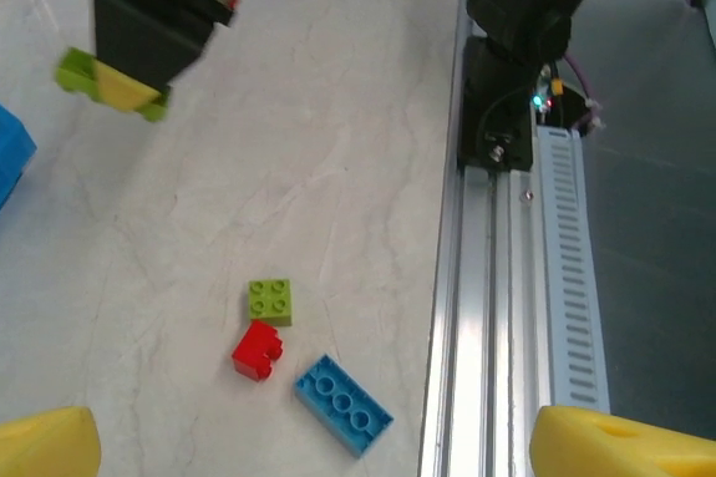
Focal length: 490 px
In a y-up frame laid over the photo, is the y component of the offset vector from the small blue brick at 335,399 toward the green brick at 269,295 positive or negative?
Answer: positive
Measuring distance in pixels from the image's bottom edge, which of the small blue brick at 335,399 or the green brick at 269,295 is farther?
Answer: the green brick
